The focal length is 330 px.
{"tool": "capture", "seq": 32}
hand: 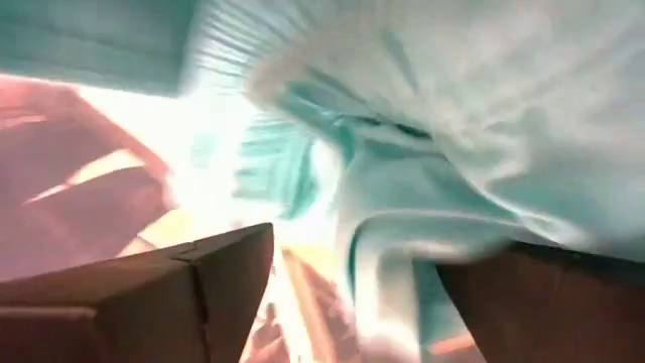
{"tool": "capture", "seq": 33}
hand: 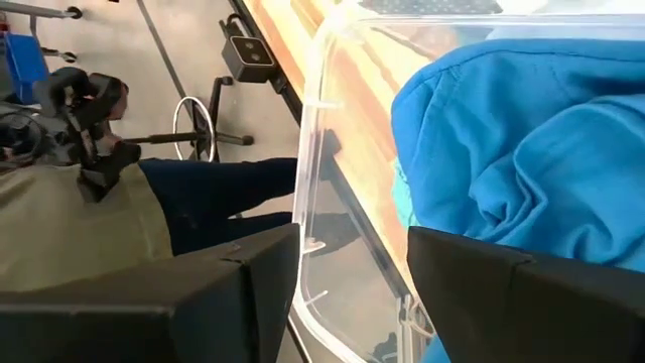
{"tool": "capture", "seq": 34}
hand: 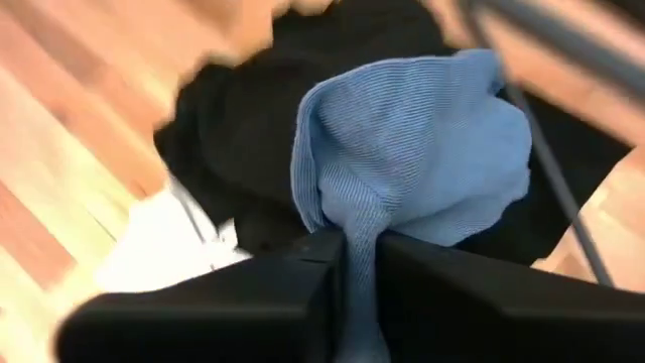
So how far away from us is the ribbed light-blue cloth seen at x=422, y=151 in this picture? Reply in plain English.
Along the camera's viewing axis, the ribbed light-blue cloth seen at x=422, y=151 is 10.2 cm out.
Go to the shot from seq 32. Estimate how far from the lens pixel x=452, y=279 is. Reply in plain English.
Seen from the camera, pixel x=452, y=279 lies at a depth of 9.3 cm.
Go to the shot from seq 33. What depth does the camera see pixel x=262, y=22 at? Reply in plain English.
Seen from the camera, pixel x=262, y=22 lies at a depth of 40.1 cm.
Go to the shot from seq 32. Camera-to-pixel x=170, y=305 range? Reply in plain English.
Relative to the camera, pixel x=170, y=305 sits at a depth of 5.4 cm.
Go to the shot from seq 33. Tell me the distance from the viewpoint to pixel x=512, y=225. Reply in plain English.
In camera coordinates, pixel x=512, y=225 has a depth of 13.7 cm.
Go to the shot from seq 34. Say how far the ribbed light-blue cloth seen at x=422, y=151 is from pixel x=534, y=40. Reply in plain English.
The vector from the ribbed light-blue cloth seen at x=422, y=151 to pixel x=534, y=40 has a length of 25.7 cm.
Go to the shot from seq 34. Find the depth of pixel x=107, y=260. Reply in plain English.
Along the camera's viewing axis, pixel x=107, y=260 is 32.0 cm out.
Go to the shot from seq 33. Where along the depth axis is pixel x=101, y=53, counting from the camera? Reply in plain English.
As far as I can tell, pixel x=101, y=53 is 319.3 cm from the camera.
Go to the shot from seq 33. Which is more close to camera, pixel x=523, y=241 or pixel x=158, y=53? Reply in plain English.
Weighing pixel x=523, y=241 against pixel x=158, y=53 for camera distance, the nearer is pixel x=523, y=241.
